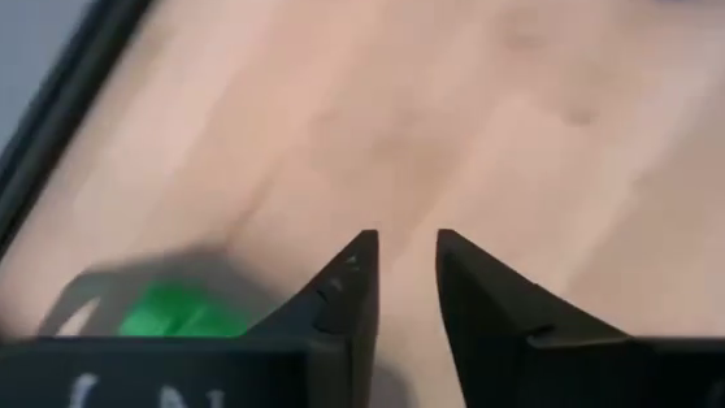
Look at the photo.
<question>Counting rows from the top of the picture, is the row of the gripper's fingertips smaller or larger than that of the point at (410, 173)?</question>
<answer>Larger</answer>
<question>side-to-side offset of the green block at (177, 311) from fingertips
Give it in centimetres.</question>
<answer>Left 11.7 cm</answer>
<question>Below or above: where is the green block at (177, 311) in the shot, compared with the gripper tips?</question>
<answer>Below</answer>
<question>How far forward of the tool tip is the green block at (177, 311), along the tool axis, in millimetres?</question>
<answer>90 mm</answer>
